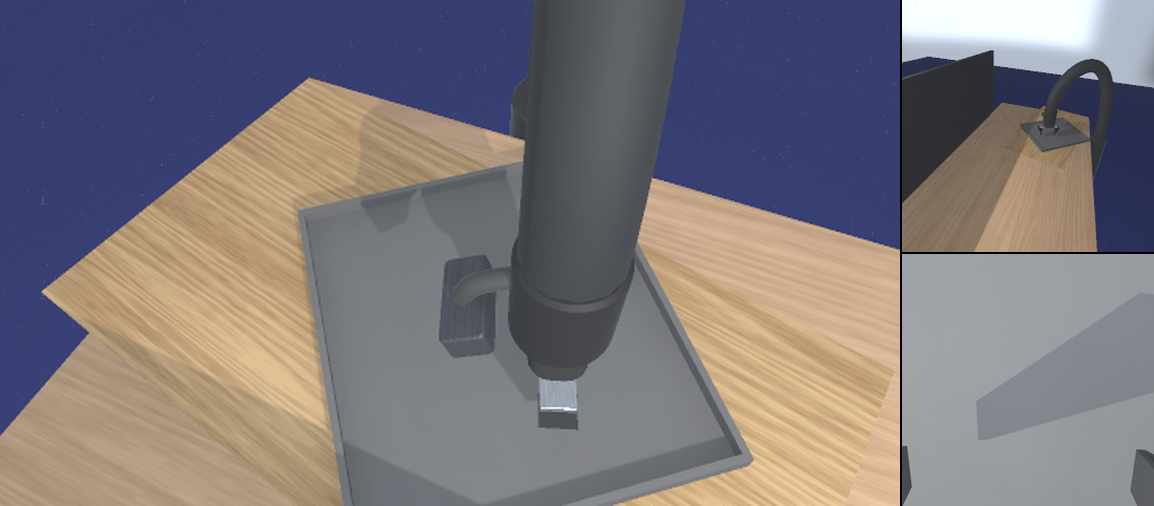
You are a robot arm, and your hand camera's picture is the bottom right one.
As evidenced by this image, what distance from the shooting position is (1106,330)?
97 millimetres

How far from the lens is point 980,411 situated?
10.5cm

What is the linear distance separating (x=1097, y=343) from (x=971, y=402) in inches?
1.94

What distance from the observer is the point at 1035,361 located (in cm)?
9.9

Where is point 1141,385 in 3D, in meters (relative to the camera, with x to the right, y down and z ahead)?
(0.040, 0.002, 0.103)

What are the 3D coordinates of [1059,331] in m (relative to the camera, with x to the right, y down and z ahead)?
(0.011, -0.016, 0.097)

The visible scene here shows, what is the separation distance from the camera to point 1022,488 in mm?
115

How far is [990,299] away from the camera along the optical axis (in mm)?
93

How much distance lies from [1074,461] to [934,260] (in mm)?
87

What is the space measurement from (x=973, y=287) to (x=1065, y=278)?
0.098ft

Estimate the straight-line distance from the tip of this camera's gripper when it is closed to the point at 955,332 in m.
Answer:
0.050

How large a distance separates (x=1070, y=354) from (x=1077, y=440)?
0.033m

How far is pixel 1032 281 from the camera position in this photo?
9.1 cm

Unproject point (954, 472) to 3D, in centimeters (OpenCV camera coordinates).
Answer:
(-2.9, 3.7, 11.2)

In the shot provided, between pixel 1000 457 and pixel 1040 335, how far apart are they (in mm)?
50

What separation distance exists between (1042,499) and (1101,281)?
0.282 ft

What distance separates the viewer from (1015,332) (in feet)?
0.316

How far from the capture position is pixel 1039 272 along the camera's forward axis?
91 mm

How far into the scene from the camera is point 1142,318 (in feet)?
0.315

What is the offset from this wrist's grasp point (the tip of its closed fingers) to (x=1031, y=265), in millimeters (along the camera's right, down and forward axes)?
(3, -65, -4)
